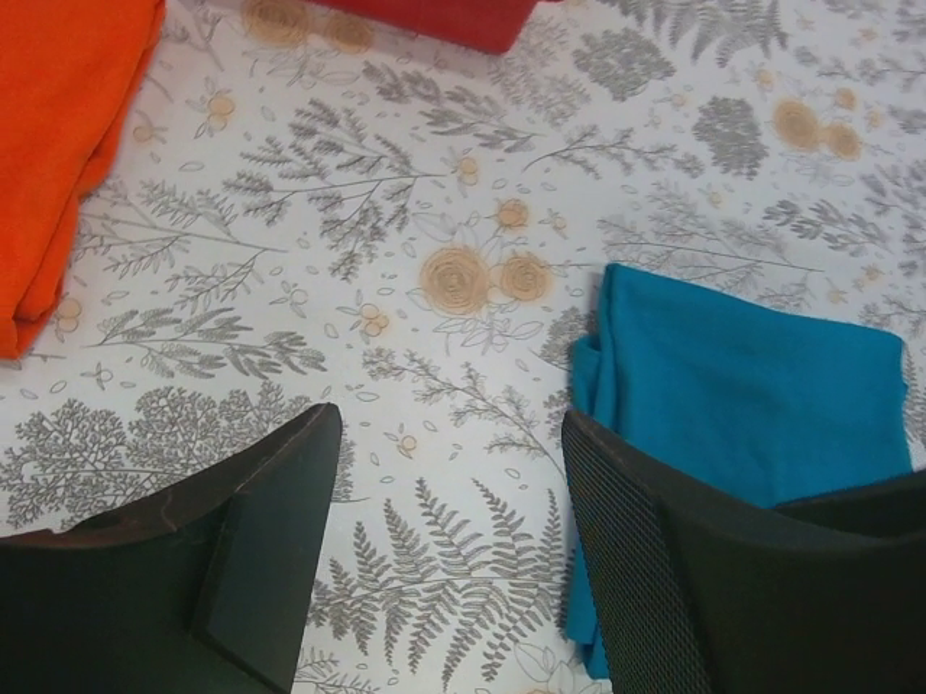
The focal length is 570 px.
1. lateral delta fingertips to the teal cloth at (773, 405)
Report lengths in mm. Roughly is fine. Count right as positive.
+190
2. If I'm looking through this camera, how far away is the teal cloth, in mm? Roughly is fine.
331
